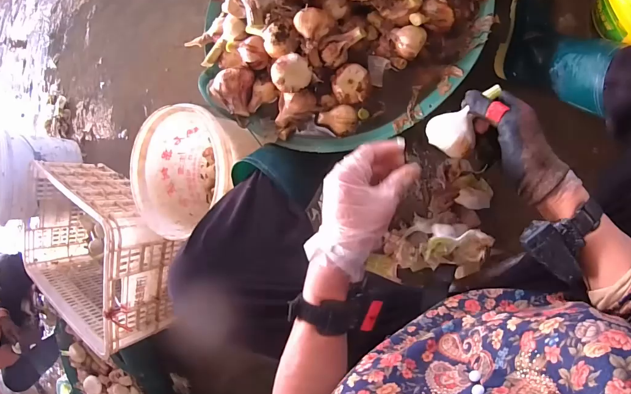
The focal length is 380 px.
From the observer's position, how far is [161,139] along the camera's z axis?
0.75 m

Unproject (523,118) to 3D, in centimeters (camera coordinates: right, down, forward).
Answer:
(19.9, -7.7, 31.9)

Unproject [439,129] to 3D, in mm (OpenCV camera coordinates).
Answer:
(127, -70, 369)

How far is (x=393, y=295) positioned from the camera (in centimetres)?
38.7

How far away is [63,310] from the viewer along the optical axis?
0.85 meters

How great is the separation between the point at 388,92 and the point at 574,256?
1.624 ft

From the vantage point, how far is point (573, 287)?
298 mm

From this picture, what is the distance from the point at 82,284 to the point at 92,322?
0.879 ft

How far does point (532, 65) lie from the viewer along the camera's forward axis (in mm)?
523

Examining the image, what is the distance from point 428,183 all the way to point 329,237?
1.278 feet

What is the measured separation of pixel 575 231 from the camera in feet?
0.94

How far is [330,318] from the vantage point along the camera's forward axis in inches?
13.81

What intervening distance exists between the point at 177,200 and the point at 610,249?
79.2 cm

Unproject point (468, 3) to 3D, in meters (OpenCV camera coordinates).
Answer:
(0.231, -0.311, 0.505)

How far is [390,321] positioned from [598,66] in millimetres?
437

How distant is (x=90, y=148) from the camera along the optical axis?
115.3 centimetres

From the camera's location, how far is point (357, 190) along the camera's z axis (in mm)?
352
